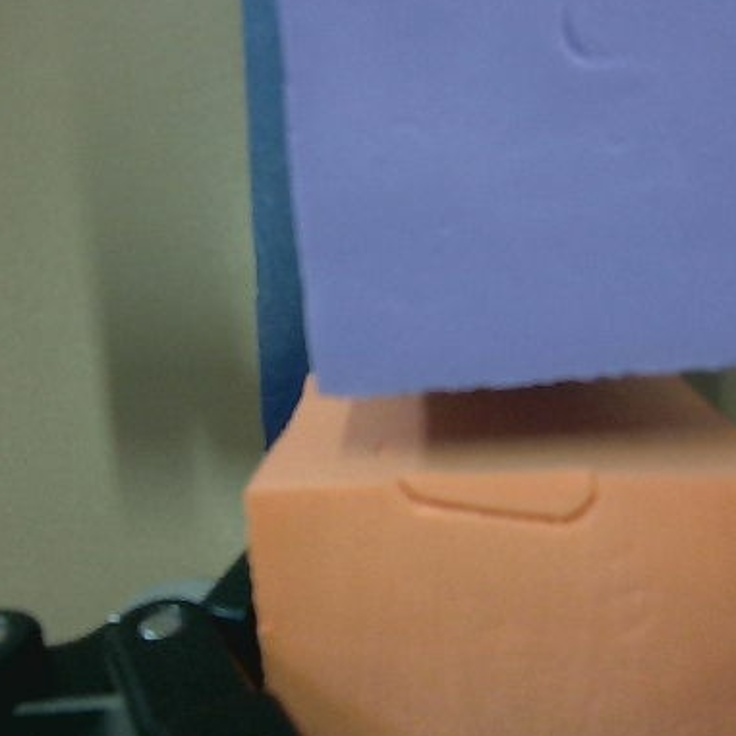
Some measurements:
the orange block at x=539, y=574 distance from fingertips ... 2.3 in
